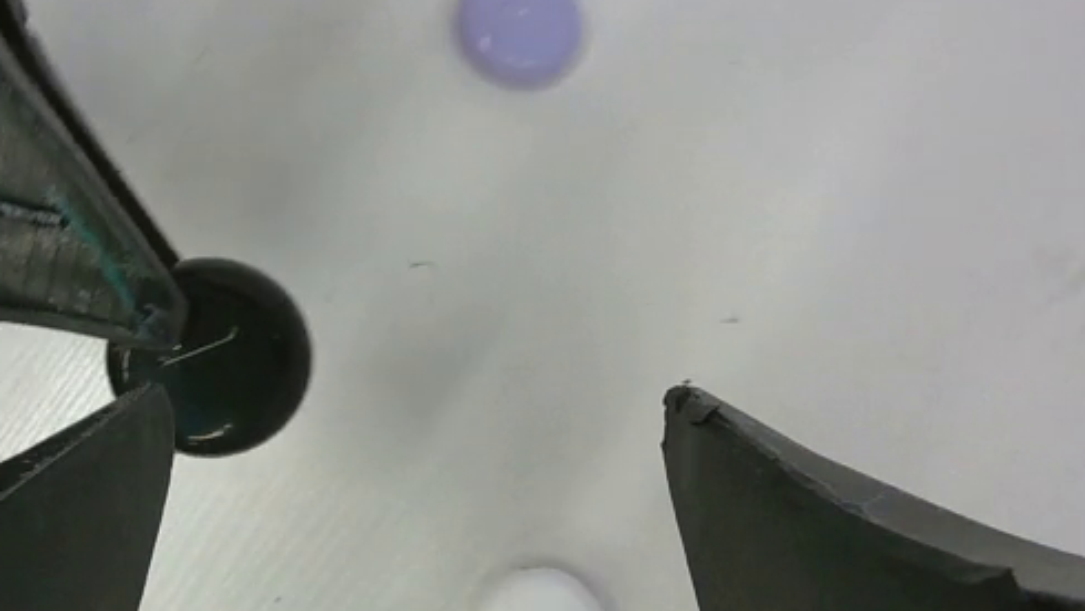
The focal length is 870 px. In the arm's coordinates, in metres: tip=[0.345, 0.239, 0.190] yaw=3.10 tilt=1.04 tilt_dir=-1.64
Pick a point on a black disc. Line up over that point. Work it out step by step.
Black disc: pixel (233, 379)
Where the gripper would land: (390, 424)
Gap right in the picture ≈ -0.040 m
Gap up in the picture ≈ 0.007 m
Picture right, in the arm's axes = (cos(yaw), sin(yaw)) = (cos(3.10), sin(3.10)) = (-0.999, 0.042)
Picture up, in the arm's axes = (-sin(yaw), cos(yaw)) = (-0.042, -0.999)
Move = gap right * picture right + gap up * picture up = -0.040 * (-0.999, 0.042) + 0.007 * (-0.042, -0.999) = (0.040, -0.009) m
Goal = tip + move = (0.345, 0.239) + (0.040, -0.009) = (0.385, 0.230) m
Distance to move = sqrt(0.040^2 + (-0.009)^2) = 0.041 m
Lined up to begin with (within 0.02 m)? 0.041 >= 0.02, so no
